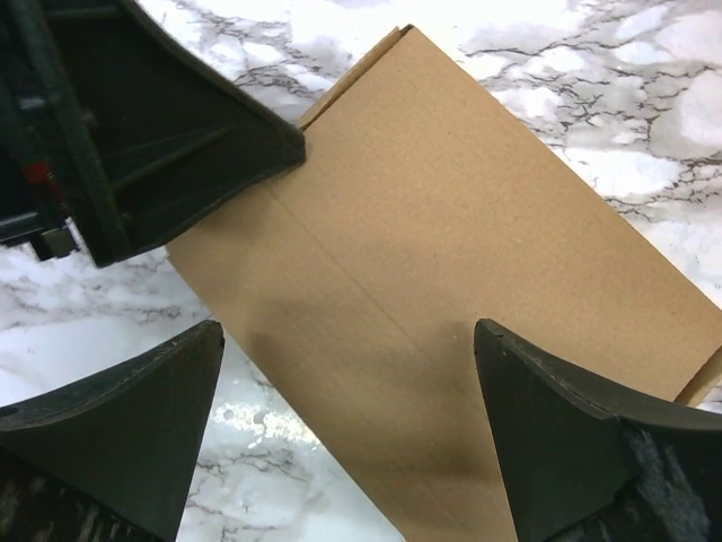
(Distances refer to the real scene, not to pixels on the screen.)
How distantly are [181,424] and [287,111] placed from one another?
6.93 inches

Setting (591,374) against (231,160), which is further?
(231,160)

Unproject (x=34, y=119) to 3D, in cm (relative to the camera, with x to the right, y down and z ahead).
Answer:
(-7.2, -3.4, 9.5)

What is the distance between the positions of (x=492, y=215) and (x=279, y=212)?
0.271ft

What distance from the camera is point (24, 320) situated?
0.783ft

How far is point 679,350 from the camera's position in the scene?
156 millimetres

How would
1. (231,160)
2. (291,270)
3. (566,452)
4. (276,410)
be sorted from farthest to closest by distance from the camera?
(276,410)
(291,270)
(231,160)
(566,452)

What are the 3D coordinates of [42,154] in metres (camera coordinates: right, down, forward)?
(-0.073, -0.027, 0.100)

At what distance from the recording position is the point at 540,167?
0.558 ft

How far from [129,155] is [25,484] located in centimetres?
8.7

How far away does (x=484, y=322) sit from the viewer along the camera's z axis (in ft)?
0.463

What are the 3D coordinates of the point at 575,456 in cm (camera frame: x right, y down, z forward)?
(3.8, 3.3, 7.9)

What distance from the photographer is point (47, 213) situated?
0.371ft

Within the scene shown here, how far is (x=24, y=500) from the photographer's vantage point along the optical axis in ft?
0.211

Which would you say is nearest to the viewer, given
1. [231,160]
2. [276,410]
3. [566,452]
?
[566,452]

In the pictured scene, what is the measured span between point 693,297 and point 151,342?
244 mm

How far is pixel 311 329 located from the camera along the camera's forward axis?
0.549 ft

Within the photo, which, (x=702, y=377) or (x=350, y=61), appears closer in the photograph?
(x=702, y=377)

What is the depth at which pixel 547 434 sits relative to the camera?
0.091 m

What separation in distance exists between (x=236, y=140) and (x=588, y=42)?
19.5 centimetres

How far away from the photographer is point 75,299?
0.779 ft

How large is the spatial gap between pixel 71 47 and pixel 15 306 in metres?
0.198

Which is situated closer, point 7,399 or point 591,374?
point 591,374
